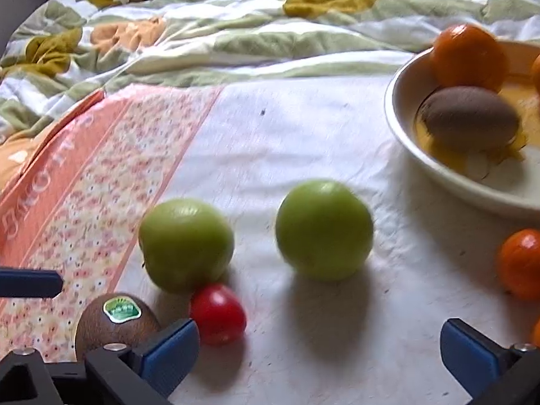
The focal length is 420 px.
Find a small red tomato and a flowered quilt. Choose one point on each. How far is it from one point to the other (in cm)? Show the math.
Small red tomato: pixel (215, 309), depth ≈ 20.6 cm
Flowered quilt: pixel (271, 19), depth ≈ 90.4 cm
Gap in the image plane ≈ 52.8 cm
Depth gap = 90.4 − 20.6 = 69.8 cm
Total distance = √(gap in the image plane² + depth gap²) = √(52.8² + 69.8²) = 87.5 cm
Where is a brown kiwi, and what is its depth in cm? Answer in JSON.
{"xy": [115, 316], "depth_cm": 19.3}
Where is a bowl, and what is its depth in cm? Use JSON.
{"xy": [412, 85], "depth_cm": 30.4}
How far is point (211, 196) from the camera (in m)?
0.296
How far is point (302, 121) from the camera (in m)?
0.333
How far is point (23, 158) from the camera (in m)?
0.734
